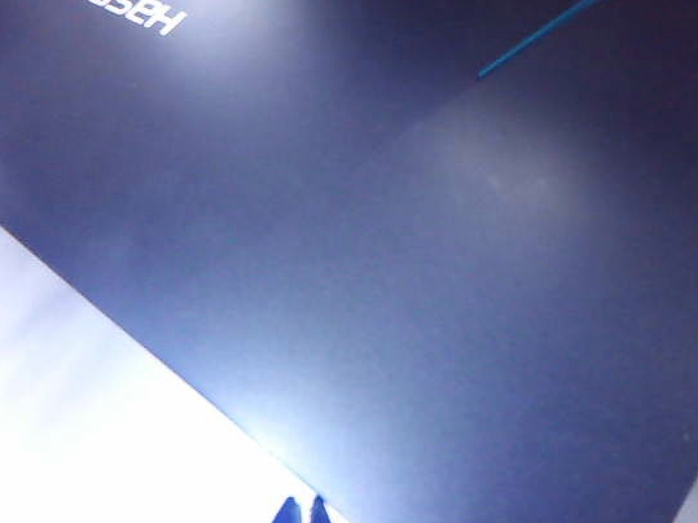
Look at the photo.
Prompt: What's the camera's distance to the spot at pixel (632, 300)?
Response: Roughly 0.118 m

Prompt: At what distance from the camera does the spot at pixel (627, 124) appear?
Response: Roughly 0.140 m

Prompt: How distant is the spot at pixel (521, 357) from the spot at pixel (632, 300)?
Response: Roughly 0.026 m

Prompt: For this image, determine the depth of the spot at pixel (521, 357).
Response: Roughly 0.115 m

